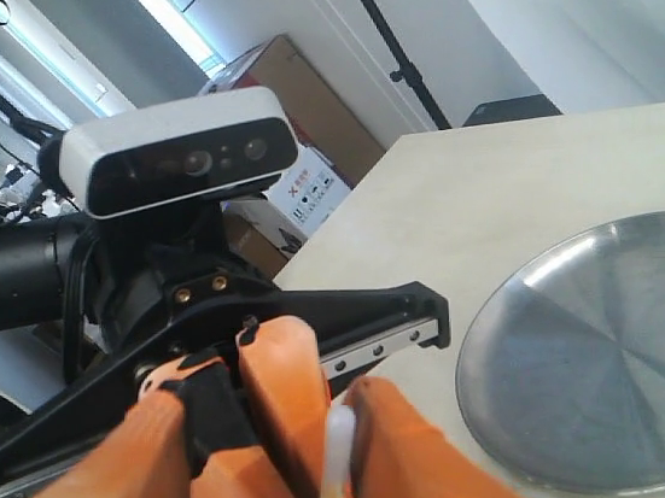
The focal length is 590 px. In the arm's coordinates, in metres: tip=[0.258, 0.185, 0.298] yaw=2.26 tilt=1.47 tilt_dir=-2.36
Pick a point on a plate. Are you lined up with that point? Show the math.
Plate: at (579, 362)
Where the gripper would land if lowered straight down: (321, 461)
Offset right in the image ≈ 0.044 m
Offset up in the image ≈ 0.293 m
Image right, in the arm's axes = (cos(yaw), sin(yaw)) = (cos(2.26), sin(2.26)) = (-0.636, 0.772)
Image up, in the arm's axes = (-sin(yaw), cos(yaw)) = (-0.772, -0.636)
Move = offset right · image right + offset up · image up = 0.044 · (-0.636, 0.772) + 0.293 · (-0.772, -0.636) = (-0.254, -0.152) m
Goal = tip + move = (0.258, 0.185) + (-0.254, -0.152) = (0.004, 0.033) m
Distance to move = √((-0.254)² + (-0.152)²) = 0.296 m
Lined up (within 0.02 m)? 0.296 ≥ 0.02, so no
